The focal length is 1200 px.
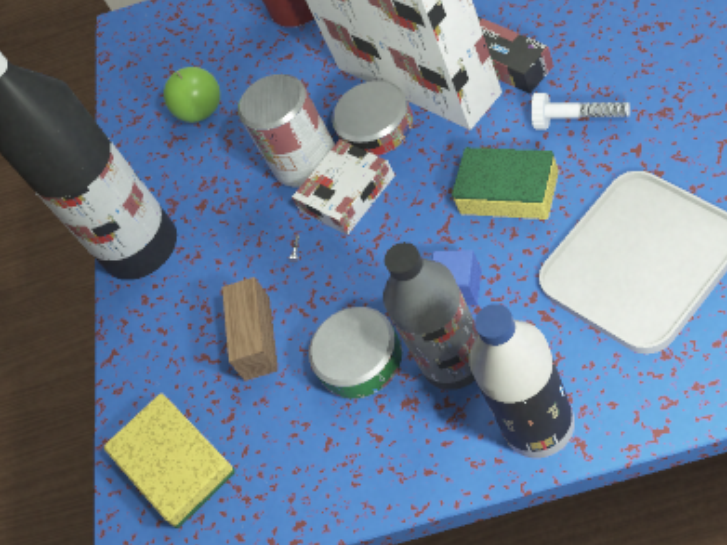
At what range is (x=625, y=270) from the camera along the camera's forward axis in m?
1.131

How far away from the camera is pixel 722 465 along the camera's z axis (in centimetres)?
187.2

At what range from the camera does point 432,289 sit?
39.89 inches

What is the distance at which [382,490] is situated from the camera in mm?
1095

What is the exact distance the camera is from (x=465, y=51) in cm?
121.2

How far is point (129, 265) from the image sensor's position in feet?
4.238

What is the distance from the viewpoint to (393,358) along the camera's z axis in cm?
113.5

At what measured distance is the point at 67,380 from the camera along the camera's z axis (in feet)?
7.744

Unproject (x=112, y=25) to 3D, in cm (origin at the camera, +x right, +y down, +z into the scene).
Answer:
(-32.0, -31.7, 155.3)

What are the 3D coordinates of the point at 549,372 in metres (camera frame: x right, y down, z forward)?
(0.151, 0.082, 0.971)

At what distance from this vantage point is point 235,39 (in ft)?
4.824

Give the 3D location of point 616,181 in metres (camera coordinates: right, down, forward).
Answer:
(0.252, -0.090, 1.176)
